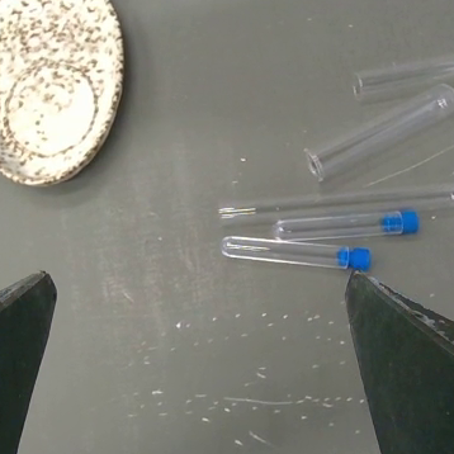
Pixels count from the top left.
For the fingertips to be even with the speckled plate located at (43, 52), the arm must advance 231 mm.
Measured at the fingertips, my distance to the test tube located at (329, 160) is 192 mm.
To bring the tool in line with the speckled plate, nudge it left.
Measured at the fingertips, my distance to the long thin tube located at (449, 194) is 217 mm.
